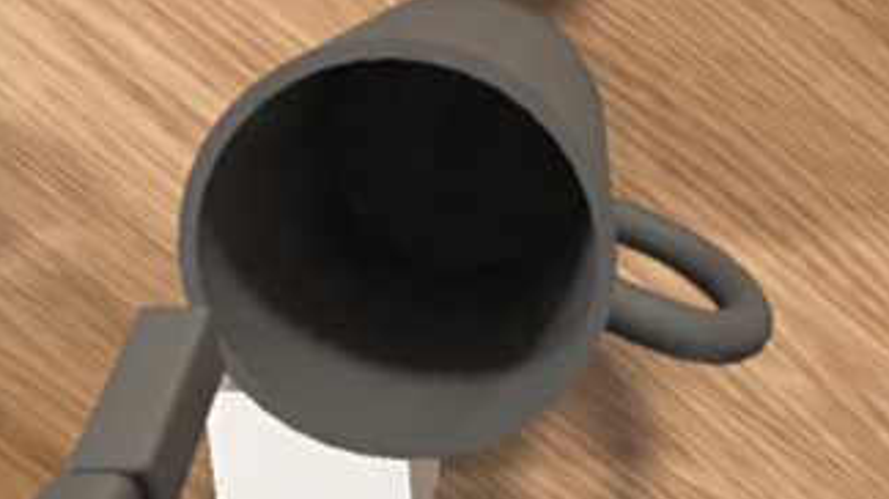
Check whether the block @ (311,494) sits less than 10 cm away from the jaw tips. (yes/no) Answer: No.
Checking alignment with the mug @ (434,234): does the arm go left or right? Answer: Left.
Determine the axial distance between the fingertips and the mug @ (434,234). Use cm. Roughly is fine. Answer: Approx. 12 cm.
